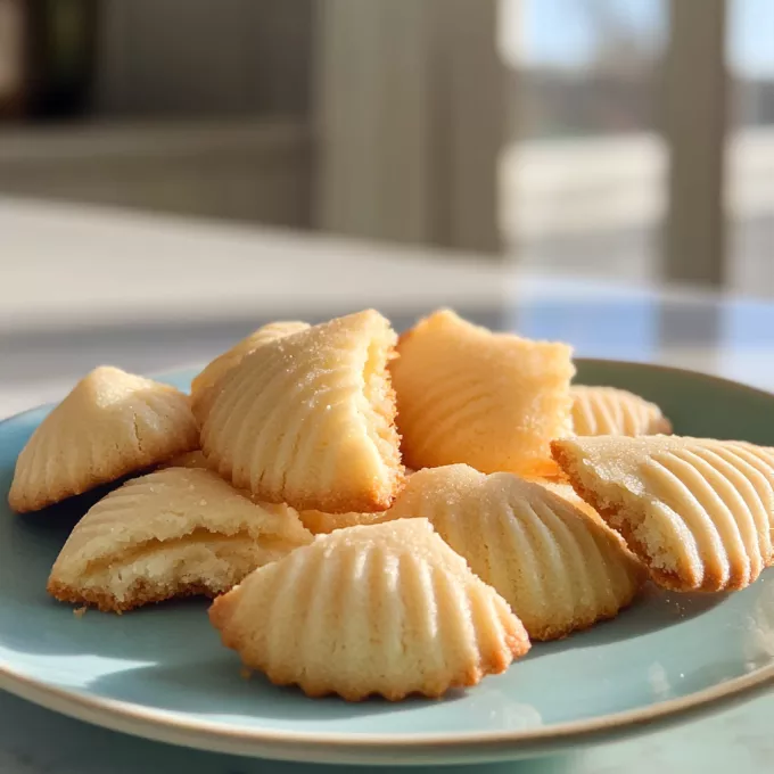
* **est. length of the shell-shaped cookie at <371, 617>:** 0.063 m
